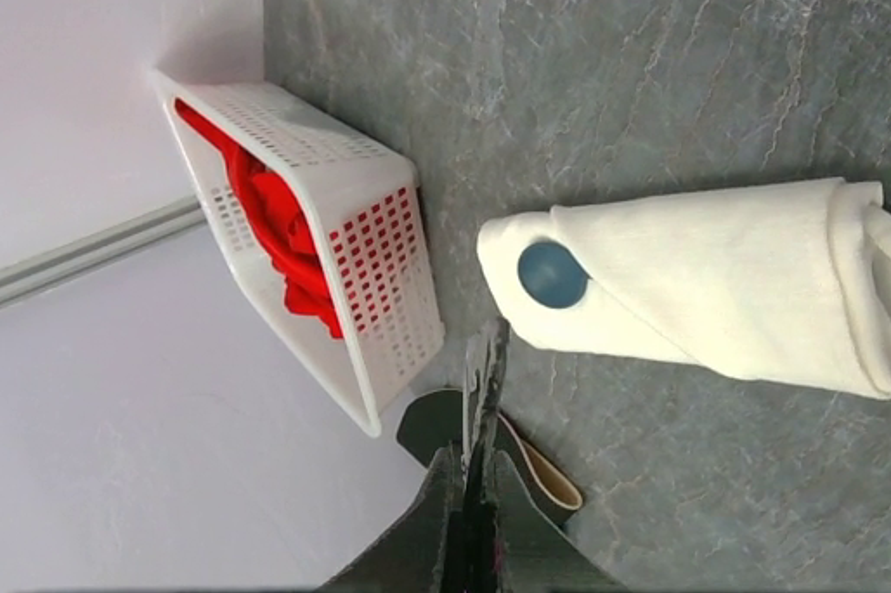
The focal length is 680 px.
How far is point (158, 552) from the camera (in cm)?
74.3
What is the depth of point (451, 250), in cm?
53.9
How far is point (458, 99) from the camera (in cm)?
43.0
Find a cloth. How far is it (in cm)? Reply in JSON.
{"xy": [787, 285], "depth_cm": 25.6}
